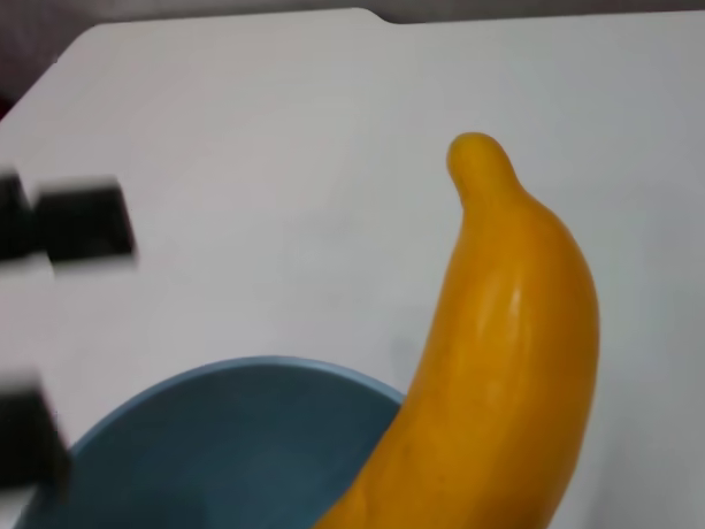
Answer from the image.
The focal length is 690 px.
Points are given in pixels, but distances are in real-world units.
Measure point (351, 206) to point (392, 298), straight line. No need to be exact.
Just about 8 cm.

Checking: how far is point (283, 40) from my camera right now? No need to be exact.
Around 55 cm.

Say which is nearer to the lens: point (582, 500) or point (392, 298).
That would be point (582, 500).

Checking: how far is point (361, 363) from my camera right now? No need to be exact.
Its depth is about 34 cm.

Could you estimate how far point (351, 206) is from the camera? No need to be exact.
It's 42 cm away.

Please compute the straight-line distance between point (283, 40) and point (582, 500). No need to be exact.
Approximately 41 cm.

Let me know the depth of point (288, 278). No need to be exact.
Maybe 40 cm.

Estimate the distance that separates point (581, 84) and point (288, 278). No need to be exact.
~21 cm

